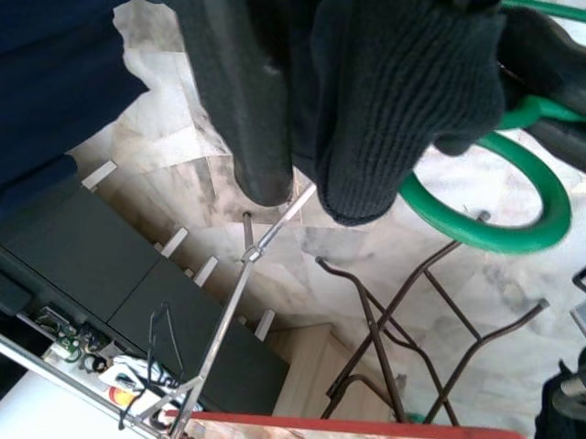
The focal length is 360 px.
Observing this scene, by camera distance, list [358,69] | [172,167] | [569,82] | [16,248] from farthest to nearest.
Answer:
1. [172,167]
2. [16,248]
3. [569,82]
4. [358,69]

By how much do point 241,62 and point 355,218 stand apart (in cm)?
4.4

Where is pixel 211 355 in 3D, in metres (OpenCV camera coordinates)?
(-0.187, 0.301, 0.851)

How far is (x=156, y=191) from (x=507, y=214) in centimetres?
124.6

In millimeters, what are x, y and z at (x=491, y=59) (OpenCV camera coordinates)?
(41, -35, 75)

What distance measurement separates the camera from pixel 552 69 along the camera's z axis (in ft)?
0.398

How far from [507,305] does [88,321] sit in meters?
1.375

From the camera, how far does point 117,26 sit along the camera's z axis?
1.028 meters

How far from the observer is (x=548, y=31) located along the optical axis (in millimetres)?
124

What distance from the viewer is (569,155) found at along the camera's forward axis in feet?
0.420

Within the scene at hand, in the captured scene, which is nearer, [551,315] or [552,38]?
[552,38]

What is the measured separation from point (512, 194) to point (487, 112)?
1042 millimetres

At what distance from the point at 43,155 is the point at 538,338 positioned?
1.609m

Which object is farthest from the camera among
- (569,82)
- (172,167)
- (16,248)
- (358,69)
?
(172,167)

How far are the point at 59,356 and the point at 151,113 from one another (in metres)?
0.932

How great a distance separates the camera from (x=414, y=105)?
0.213ft

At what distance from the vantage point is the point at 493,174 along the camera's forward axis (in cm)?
94.0

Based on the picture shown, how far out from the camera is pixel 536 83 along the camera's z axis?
0.125 m

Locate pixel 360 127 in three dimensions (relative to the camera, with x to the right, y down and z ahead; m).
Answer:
(0.013, -0.018, 0.067)

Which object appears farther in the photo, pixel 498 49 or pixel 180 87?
pixel 180 87

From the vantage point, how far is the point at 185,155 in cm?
127.4

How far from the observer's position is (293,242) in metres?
1.363

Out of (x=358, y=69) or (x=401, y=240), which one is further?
(x=401, y=240)
